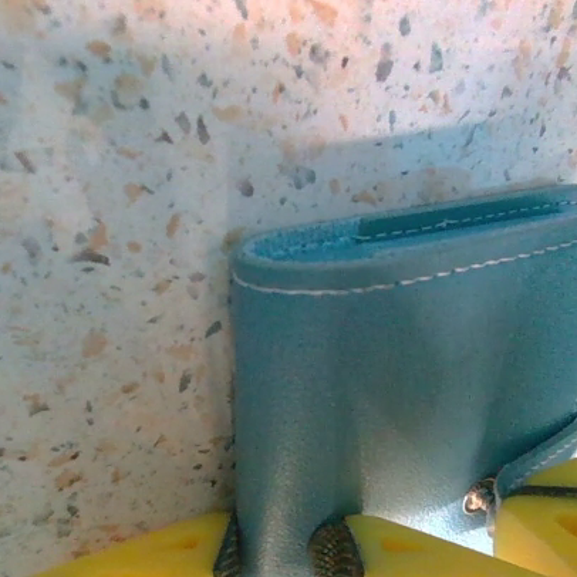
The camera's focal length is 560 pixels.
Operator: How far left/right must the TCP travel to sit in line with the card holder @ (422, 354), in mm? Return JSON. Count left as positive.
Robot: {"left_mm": -18}
